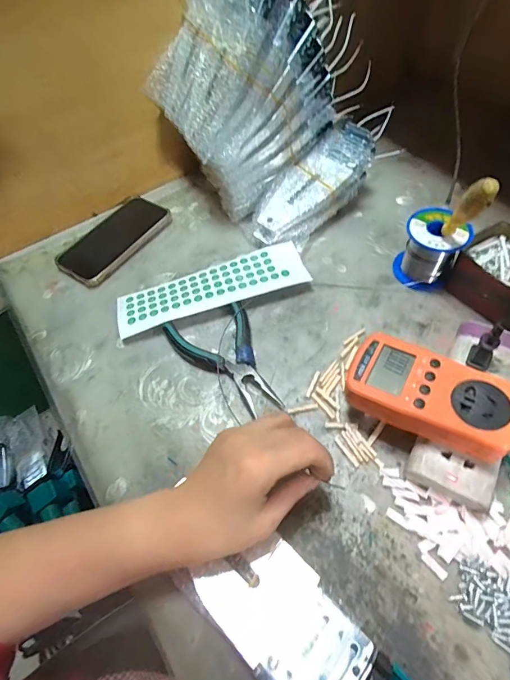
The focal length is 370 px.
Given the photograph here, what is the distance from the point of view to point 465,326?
0.377 m

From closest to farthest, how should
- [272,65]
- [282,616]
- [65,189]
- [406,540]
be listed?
[282,616], [406,540], [272,65], [65,189]

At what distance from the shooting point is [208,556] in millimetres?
252

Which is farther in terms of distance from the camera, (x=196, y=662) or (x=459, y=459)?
(x=459, y=459)

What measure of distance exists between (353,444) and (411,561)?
0.315 feet

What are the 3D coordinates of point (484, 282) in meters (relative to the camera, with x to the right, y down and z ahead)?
(0.234, -0.059, 0.381)

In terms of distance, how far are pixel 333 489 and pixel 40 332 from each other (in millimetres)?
355

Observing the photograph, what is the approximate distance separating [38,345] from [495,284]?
0.485 meters

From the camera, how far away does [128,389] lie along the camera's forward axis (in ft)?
1.250

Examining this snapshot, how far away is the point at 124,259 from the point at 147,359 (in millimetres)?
152

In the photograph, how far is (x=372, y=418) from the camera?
35.1cm

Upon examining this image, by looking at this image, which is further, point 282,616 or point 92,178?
point 92,178

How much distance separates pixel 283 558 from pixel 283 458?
3.36 inches

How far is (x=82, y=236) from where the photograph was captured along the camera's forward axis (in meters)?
0.507

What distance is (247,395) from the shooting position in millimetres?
366

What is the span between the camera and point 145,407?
0.369 m

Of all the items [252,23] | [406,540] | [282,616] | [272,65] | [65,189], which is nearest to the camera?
[282,616]

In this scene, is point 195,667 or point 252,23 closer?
point 195,667

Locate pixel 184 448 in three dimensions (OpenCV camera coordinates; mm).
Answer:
(-65, 100, 347)

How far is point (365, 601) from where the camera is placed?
0.902ft

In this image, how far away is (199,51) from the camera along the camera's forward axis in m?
0.422

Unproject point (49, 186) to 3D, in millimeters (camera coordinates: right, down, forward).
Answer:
(-254, -189, 461)

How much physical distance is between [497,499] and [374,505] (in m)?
0.101
